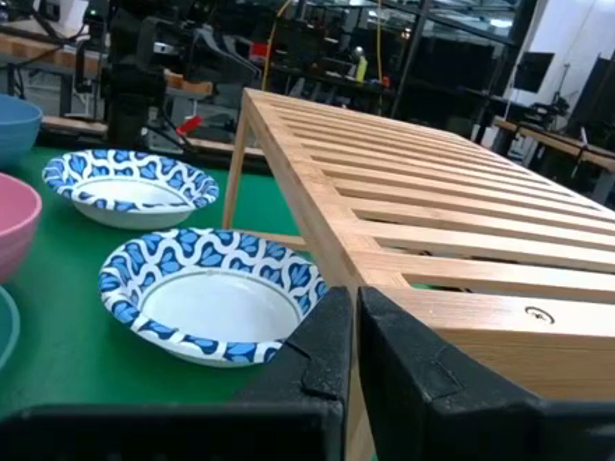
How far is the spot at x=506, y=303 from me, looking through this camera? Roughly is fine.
I'd estimate 0.14 m.
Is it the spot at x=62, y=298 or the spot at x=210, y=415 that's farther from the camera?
The farther one is the spot at x=62, y=298.
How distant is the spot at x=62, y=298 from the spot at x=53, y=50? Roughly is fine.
About 1.71 m, straight-line.
